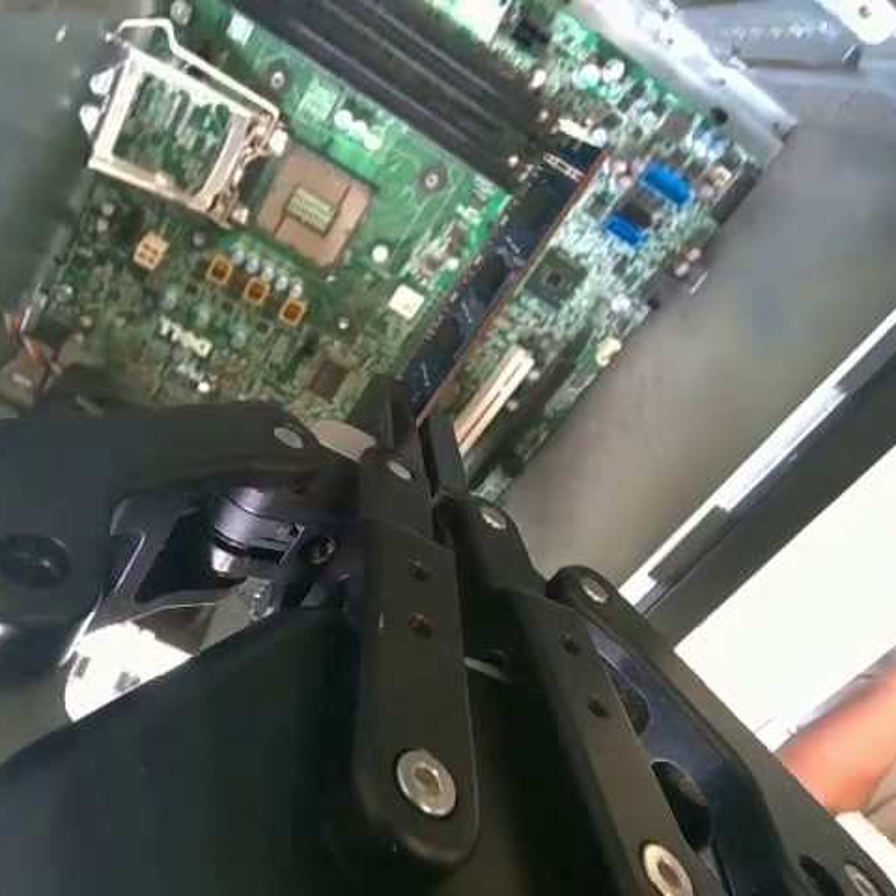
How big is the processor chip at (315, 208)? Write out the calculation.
Actual size ≈ 4.0 cm
Endpoints: (272, 182), (354, 232)
Apparent size = √((354 - 272)² + (232 - 182)²) = 96 px
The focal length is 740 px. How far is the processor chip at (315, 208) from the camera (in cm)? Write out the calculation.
Depth = focal length · actual size / apparent size = 740 · 4.0 / 96 = 30.8 cm
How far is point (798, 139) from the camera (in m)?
0.306
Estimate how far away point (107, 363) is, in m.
0.356
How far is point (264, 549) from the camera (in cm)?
10.9
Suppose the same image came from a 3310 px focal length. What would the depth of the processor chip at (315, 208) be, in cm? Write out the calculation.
Depth = focal length · actual size / apparent size = 3310 · 4.0 / 96 = 137.9 cm
